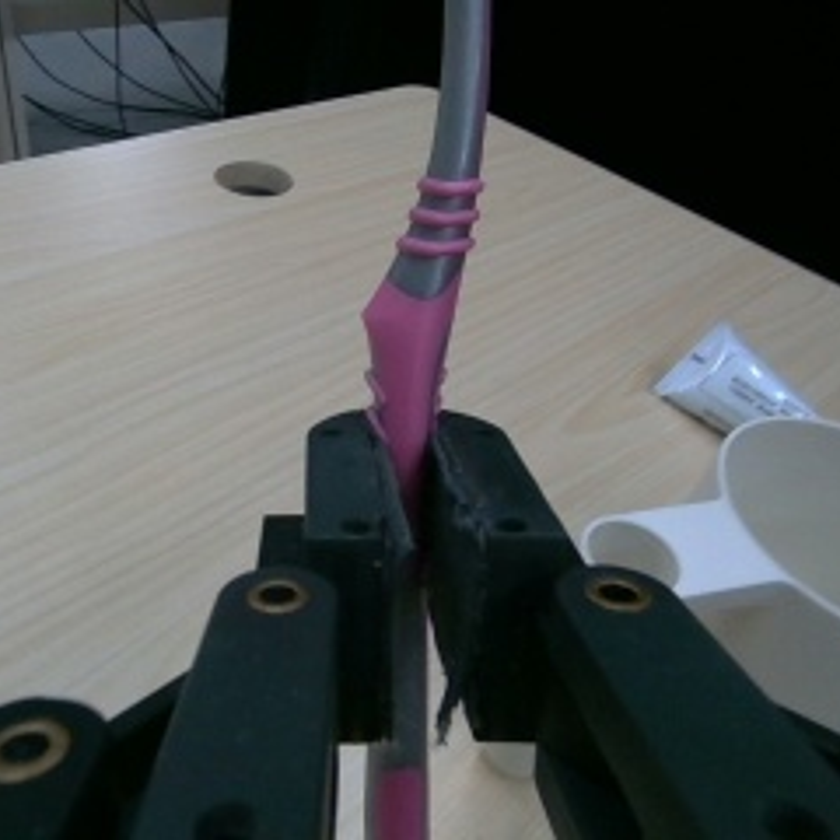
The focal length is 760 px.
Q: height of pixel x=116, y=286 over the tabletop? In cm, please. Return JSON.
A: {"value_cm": 0.0}
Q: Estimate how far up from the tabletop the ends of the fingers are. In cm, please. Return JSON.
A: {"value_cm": 13.8}
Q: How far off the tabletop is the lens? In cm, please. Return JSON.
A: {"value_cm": 21.7}
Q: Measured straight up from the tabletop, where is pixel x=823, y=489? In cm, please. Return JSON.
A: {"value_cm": 8.1}
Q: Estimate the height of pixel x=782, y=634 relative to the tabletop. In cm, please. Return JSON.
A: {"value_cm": 8.8}
